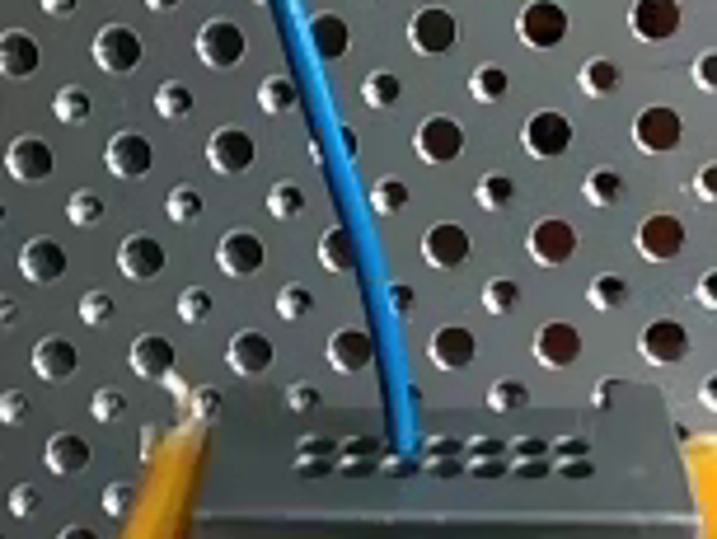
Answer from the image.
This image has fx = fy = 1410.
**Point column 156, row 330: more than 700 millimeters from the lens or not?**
no

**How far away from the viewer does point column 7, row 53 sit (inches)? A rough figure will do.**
about 11 inches

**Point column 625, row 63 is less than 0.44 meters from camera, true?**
yes

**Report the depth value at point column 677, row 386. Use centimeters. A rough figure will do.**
about 26 centimeters

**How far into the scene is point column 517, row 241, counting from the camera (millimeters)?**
about 263 millimeters

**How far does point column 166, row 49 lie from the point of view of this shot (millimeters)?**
about 267 millimeters

